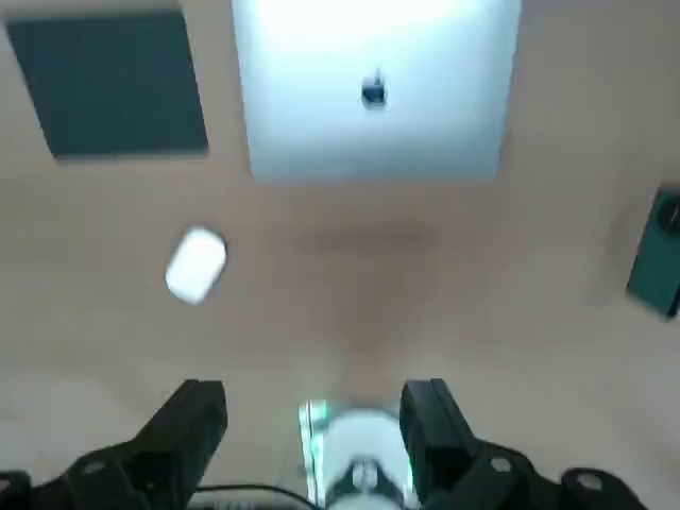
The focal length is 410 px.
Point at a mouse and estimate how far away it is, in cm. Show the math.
Pixel: (197, 266)
Edges: (174, 253), (218, 277)
Span in pixels = √((218 - 174)² + (277 - 253)²) = 50 px
Real span ≈ 6.7 cm
Distance = focal length · real span / span in pixels = 410 · 6.7 / 50 = 54.9 cm
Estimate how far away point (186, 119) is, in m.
0.499
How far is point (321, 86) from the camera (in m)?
0.471
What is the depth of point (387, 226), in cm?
55.0
